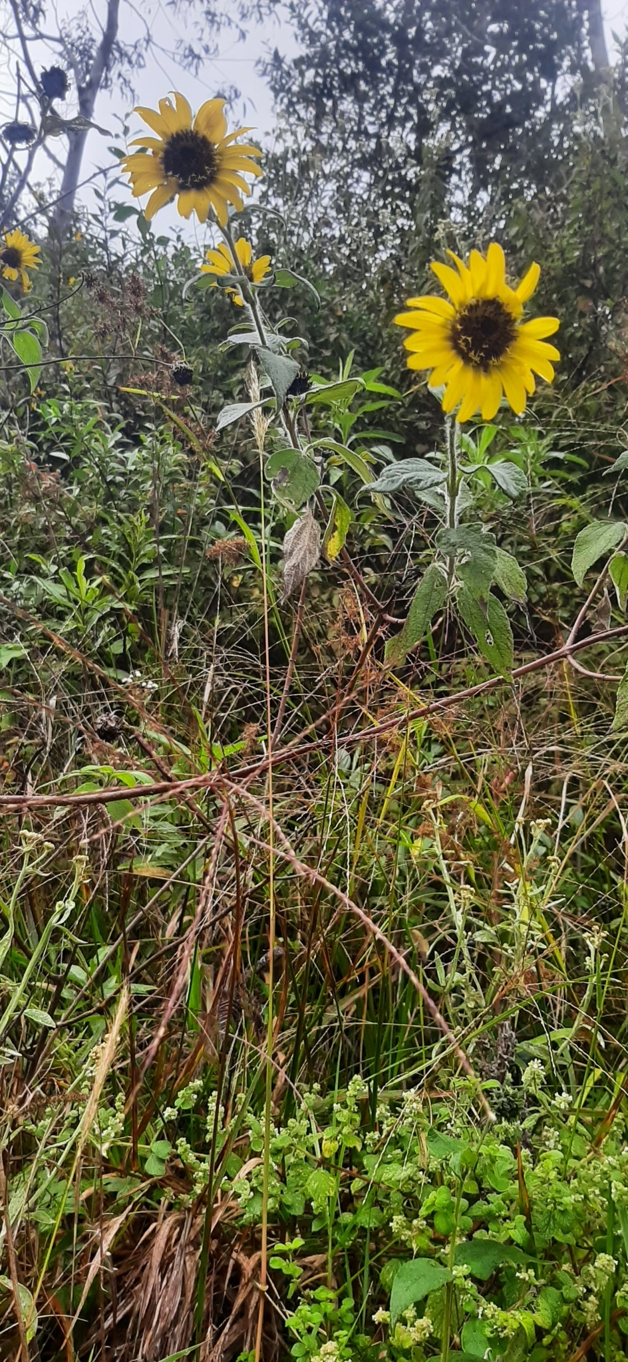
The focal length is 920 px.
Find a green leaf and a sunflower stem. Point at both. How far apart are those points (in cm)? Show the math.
Green leaf: at (418, 614), depth ≈ 57.4 cm
Sunflower stem: at (452, 484), depth ≈ 57.4 cm
Gap across the image ≈ 8.4 cm
Depth gap = 57.4 - 57.4 = 0.0 cm
Straight-line distance = sqrt(gap across the image^2 + depth gap^2) = sqrt(8.4^2 + 0.0^2) = 8.4 cm
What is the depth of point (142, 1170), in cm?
54.2
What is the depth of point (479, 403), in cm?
53.3
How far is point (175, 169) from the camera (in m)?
0.642
